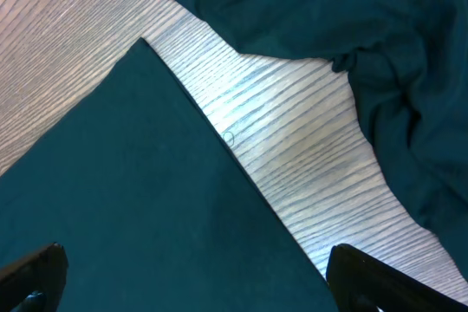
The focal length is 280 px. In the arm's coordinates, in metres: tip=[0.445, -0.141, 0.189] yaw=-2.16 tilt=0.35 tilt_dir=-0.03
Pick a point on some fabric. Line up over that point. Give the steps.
Fabric: at (400, 42)
Spot straight below the gripper: (234, 165)
Error right in the image ≈ 0.130 m
Error up in the image ≈ 0.106 m
Image right, in the arm's axes = (cos(yaw), sin(yaw)) = (cos(-2.16), sin(-2.16)) = (-0.556, -0.831)
Image up, in the arm's axes = (-sin(yaw), cos(yaw)) = (0.831, -0.556)
Move = error right * image right + error up * image up = 0.130 * (-0.556, -0.831) + 0.106 * (0.831, -0.556) = (0.016, -0.167) m
Goal = tip + move = (0.445, -0.141) + (0.016, -0.167) = (0.461, -0.308) m
Length of the move = sqrt(0.016^2 + (-0.167)^2) = 0.168 m
Lined up to begin with (within 0.02 m)? 0.168 >= 0.02, so no
